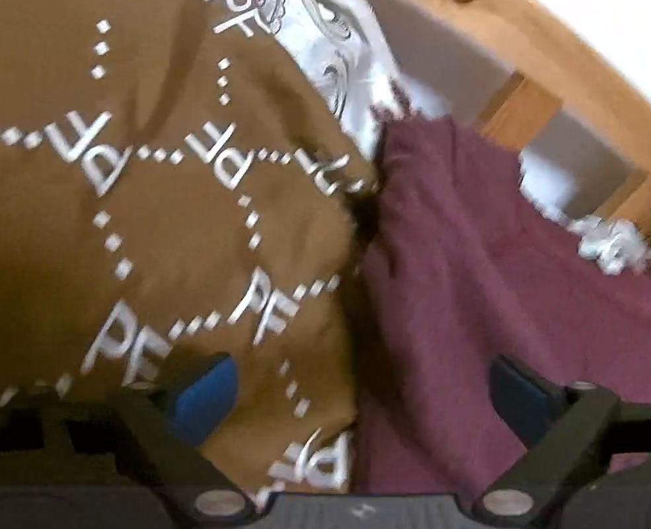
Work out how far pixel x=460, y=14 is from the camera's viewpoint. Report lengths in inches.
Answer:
about 12 in
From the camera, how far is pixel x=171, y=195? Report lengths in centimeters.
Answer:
about 18 cm
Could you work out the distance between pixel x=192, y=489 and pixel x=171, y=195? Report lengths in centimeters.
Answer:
about 14 cm
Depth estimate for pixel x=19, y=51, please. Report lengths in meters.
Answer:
about 0.12 m
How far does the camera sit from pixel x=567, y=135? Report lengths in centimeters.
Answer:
about 40 cm
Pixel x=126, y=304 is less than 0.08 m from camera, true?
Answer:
no
